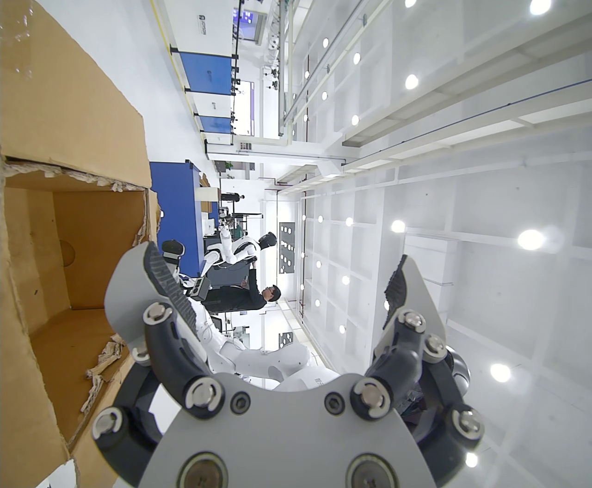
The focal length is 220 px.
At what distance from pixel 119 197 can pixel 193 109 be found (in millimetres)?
5661

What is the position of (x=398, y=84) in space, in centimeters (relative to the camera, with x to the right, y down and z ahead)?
(287.1, -429.7, 553.2)

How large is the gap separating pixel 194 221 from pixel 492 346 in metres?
6.758

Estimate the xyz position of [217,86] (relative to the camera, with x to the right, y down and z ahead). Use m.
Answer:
(-1.360, -3.139, 4.120)

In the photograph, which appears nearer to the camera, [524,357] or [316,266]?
[524,357]

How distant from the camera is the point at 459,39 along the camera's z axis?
156.86 inches

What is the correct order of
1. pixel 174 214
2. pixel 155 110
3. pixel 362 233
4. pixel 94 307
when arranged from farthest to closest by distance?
pixel 362 233 → pixel 155 110 → pixel 174 214 → pixel 94 307

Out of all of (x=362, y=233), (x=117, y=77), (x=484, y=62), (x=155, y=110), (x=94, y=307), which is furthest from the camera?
(x=362, y=233)

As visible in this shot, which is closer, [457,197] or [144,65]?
[144,65]

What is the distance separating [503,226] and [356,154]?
4942 mm

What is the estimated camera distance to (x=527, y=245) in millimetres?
4175

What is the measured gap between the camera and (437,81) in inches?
179.43

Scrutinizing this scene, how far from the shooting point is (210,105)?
471.6cm

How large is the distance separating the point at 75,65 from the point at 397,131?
25.747 feet

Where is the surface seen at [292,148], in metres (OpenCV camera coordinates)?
(0.154, -3.410, 7.422)

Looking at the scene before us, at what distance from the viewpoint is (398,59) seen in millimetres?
5304

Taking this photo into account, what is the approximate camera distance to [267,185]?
373.13 inches

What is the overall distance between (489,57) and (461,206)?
3124mm

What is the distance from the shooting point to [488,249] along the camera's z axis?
4949 mm

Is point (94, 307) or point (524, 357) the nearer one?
point (94, 307)

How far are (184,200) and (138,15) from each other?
260.6cm

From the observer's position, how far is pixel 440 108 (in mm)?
5326

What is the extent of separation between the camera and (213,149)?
6748 mm
